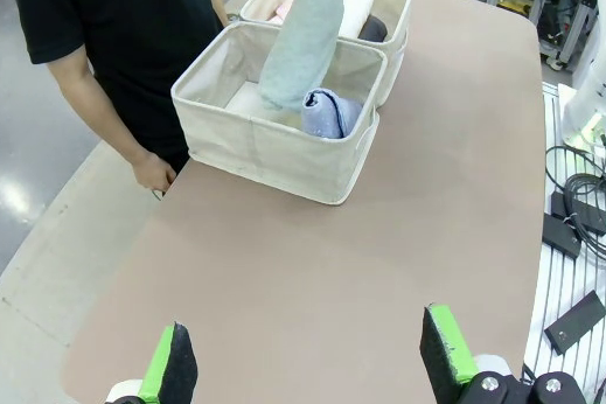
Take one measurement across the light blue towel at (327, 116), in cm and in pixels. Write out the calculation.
Physical size ≈ 5.8 cm
Edge pixels: (320, 135), (337, 94)
Size in pixels = √((337 − 320)² + (135 − 94)²) = 44 px
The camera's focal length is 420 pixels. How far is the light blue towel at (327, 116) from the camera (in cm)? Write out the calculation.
Distance = focal length × physical size ÷ size in pixels = 420 × 5.8 ÷ 44 = 55.4 cm
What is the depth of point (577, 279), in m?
0.664
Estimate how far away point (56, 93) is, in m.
2.233
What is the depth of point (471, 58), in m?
0.805
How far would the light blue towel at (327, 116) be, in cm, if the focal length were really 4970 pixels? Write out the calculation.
Distance = focal length × physical size ÷ size in pixels = 4970 × 5.8 ÷ 44 = 655.1 cm
